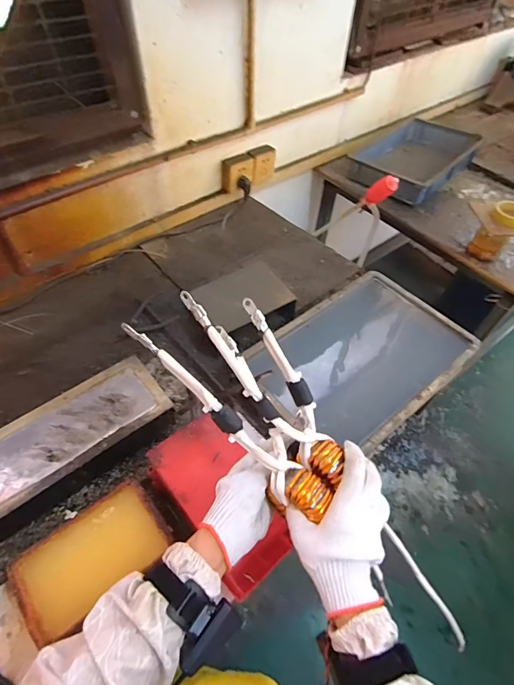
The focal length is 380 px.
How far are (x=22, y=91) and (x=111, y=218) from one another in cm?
31.4

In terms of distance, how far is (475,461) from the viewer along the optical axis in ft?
5.284

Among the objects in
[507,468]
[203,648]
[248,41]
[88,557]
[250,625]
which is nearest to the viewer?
[203,648]

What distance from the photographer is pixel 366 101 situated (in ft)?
4.444

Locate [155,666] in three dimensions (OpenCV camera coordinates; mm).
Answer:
(-93, 296, 333)

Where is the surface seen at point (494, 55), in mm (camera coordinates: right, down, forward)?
(1039, -1253, 1722)

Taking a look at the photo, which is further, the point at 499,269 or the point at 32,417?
the point at 499,269

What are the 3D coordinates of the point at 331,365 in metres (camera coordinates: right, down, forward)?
(0.149, 0.048, 0.762)

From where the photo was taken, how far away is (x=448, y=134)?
1.485m

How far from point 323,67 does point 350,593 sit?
131.2cm

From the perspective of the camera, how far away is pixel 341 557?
36.9 cm

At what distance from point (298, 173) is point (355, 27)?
1.347ft

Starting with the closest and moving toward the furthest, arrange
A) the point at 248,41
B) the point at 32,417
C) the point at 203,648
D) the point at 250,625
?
the point at 203,648 → the point at 32,417 → the point at 248,41 → the point at 250,625

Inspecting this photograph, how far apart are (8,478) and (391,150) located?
1.640m

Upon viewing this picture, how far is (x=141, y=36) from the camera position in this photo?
793 millimetres

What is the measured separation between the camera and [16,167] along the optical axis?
2.633 feet

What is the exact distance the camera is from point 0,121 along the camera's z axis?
2.426ft

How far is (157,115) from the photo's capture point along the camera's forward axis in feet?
2.996

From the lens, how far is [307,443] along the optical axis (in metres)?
0.436

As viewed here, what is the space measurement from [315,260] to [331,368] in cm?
41.1

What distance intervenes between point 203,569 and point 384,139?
5.328 feet

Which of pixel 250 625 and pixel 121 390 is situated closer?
pixel 121 390

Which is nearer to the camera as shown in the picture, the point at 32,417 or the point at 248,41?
the point at 32,417
